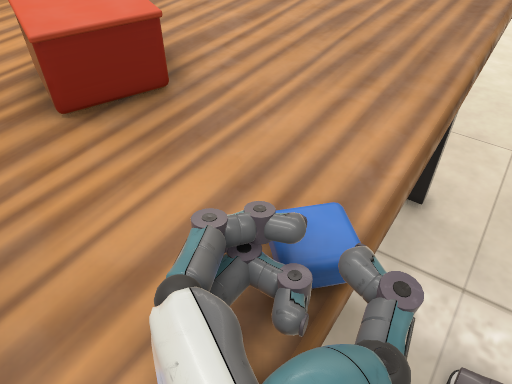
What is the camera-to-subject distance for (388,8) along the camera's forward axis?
0.70 m

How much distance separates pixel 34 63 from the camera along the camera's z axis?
0.50 m

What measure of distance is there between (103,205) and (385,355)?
0.26 metres

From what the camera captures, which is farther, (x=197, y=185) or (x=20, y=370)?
(x=197, y=185)

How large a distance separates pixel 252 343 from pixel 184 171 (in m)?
0.18

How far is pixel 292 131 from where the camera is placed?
441 millimetres

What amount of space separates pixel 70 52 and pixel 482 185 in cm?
154.7

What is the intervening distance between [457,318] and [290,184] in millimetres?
1017

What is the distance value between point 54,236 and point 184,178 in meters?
0.12

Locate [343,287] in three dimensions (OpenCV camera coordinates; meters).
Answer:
(0.063, 0.069, 0.308)

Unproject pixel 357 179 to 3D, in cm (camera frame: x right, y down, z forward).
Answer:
(9.2, -1.1, 38.6)

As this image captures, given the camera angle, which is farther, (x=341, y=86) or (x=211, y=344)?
(x=341, y=86)

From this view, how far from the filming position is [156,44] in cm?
46.6

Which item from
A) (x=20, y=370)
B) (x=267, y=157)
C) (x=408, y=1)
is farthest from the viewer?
(x=408, y=1)

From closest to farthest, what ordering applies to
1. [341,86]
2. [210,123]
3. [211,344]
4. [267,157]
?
[211,344], [267,157], [210,123], [341,86]

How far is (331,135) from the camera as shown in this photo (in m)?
0.44

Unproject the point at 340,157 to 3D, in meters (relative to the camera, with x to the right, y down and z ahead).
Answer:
(0.081, -0.033, 0.409)

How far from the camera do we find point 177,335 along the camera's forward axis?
0.18 metres

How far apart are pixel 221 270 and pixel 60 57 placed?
0.31 metres

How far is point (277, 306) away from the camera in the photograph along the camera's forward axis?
8.93 inches

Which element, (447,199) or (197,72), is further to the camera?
(447,199)

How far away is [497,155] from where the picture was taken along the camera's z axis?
5.622 ft

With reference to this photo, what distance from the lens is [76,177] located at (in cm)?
38.7
